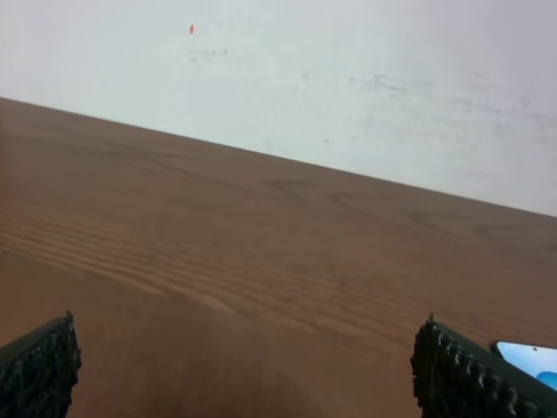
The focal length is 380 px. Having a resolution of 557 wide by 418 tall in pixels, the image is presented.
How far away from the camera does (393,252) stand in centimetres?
45.0

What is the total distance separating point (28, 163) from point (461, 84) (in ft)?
1.954

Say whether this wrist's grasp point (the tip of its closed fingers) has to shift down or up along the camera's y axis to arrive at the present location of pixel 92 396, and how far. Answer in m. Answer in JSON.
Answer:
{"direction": "down", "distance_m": 0.088}

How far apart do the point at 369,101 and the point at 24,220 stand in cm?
47.4

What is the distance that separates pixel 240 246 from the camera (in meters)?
0.402

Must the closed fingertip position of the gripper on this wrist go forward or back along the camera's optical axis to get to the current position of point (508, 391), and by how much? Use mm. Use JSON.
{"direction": "back", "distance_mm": 24}

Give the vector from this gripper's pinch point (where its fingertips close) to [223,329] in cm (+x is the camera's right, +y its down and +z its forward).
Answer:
(-3.8, 6.4, 21.0)

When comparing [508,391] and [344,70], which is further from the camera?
[344,70]

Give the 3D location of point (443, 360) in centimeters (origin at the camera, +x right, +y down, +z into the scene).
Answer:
(3.9, 3.6, 9.2)

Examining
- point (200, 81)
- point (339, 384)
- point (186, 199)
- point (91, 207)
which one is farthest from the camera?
point (200, 81)

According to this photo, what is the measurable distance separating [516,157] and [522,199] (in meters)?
0.076

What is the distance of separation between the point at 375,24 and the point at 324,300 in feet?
1.253

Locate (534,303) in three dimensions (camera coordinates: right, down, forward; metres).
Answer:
(0.272, 0.101, 0.420)

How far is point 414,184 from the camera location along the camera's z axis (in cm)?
62.6

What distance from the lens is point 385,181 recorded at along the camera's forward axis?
622 mm

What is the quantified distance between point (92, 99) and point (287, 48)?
0.336 meters

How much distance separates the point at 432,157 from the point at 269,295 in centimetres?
38.6

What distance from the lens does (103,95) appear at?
608 mm

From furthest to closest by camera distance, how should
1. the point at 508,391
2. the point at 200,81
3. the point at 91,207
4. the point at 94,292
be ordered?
1. the point at 200,81
2. the point at 91,207
3. the point at 94,292
4. the point at 508,391

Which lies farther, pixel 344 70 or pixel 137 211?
pixel 344 70

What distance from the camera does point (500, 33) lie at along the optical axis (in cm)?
51.1

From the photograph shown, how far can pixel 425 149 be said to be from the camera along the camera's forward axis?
59.6 centimetres

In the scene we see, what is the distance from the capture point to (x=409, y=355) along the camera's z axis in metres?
0.321

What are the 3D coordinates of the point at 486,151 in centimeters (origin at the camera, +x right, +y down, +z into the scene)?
(31.2, -8.6, 58.8)

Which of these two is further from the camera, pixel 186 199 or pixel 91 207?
pixel 186 199

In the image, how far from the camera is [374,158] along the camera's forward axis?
611 millimetres

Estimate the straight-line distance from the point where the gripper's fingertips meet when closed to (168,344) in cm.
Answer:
21.3
